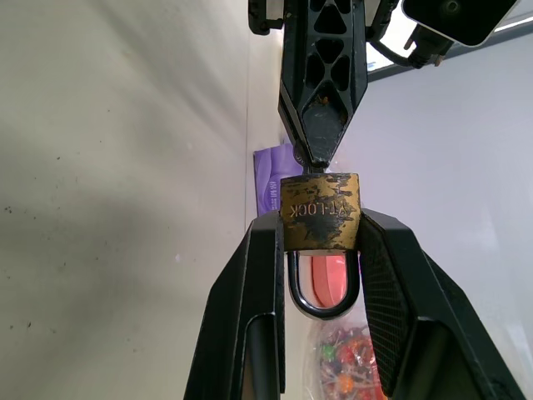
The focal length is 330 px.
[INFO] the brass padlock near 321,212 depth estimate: 9 centimetres
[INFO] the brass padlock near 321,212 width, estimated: 2 centimetres
